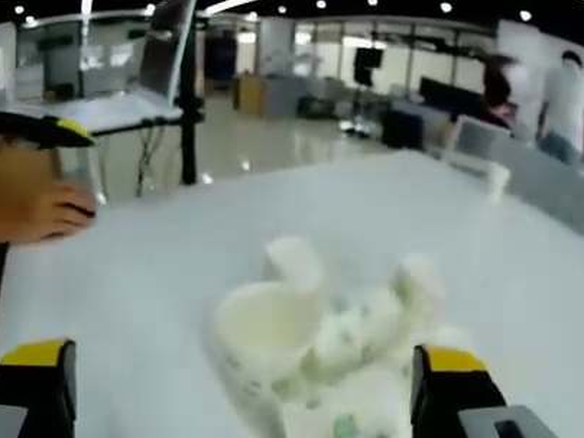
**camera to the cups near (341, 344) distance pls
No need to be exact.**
23 cm

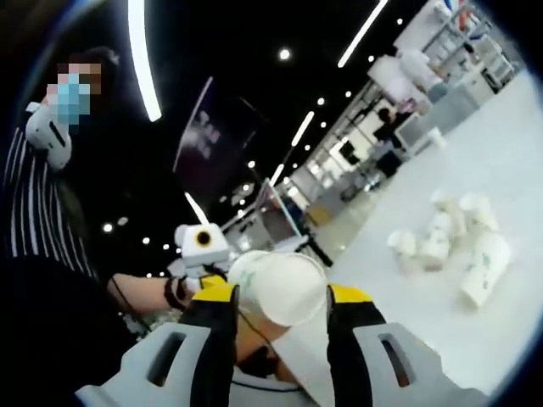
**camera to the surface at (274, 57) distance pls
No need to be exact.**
217 cm

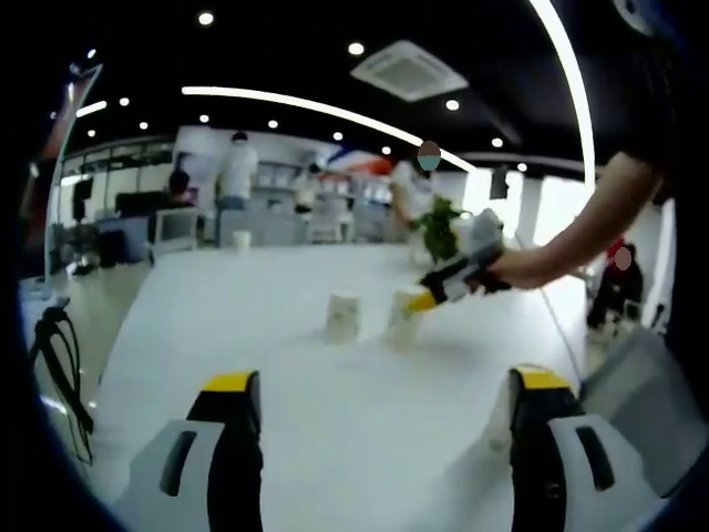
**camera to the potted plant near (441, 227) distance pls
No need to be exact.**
86 cm

